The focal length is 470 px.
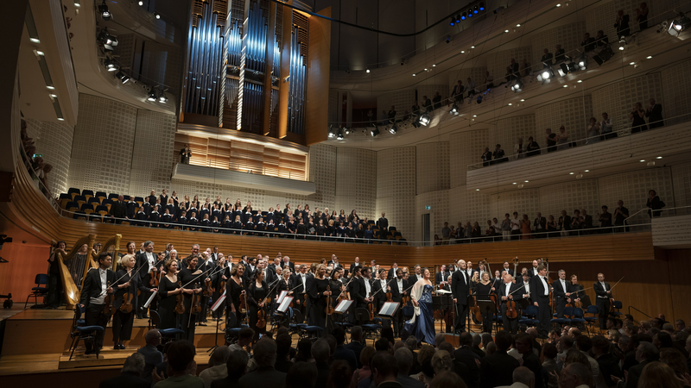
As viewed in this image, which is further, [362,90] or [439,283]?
[362,90]

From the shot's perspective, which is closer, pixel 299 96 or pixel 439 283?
pixel 439 283

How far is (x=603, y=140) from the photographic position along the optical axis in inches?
599

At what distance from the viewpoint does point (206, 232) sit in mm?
15844

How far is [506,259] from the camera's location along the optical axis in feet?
54.1

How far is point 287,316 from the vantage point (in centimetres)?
940

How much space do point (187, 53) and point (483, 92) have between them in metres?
11.5

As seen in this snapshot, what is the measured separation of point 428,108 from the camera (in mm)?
20203

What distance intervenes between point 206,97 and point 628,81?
15.3 meters

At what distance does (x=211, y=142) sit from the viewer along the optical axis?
62.7 feet

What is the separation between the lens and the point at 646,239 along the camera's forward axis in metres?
13.2

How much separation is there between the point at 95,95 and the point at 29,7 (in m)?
12.9

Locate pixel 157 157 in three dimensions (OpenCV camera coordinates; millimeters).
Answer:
(-7477, -1461, 18609)

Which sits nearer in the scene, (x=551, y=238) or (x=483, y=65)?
(x=551, y=238)

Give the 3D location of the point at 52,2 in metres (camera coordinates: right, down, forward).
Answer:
(-4.28, -2.80, 6.82)

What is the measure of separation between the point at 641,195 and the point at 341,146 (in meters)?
12.6

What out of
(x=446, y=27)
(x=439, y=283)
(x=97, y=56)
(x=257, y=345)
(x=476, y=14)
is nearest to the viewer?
(x=257, y=345)

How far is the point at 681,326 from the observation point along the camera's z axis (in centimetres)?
805

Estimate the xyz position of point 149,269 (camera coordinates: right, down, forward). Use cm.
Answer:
(-390, 151, 931)

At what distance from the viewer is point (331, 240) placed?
60.0 feet

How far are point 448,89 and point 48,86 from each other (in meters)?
16.9

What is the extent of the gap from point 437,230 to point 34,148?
1607 centimetres

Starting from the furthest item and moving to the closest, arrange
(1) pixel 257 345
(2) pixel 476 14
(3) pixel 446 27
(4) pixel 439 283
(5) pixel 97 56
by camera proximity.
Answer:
1. (3) pixel 446 27
2. (2) pixel 476 14
3. (5) pixel 97 56
4. (4) pixel 439 283
5. (1) pixel 257 345
